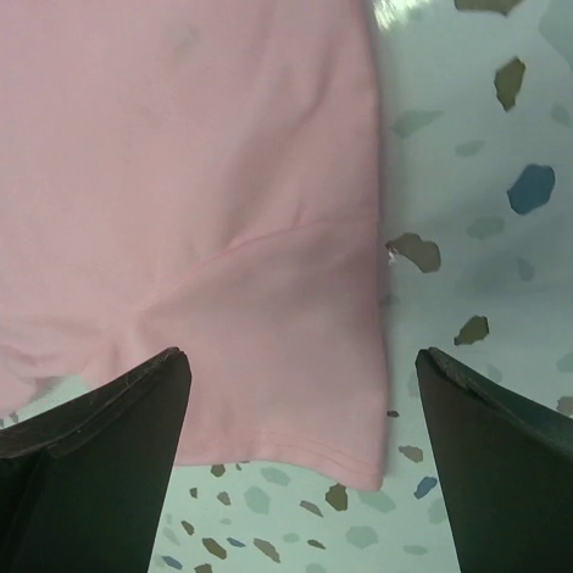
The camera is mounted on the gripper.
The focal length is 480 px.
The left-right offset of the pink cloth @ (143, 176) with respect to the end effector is 6 centimetres to the left.
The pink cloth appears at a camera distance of 19 centimetres.
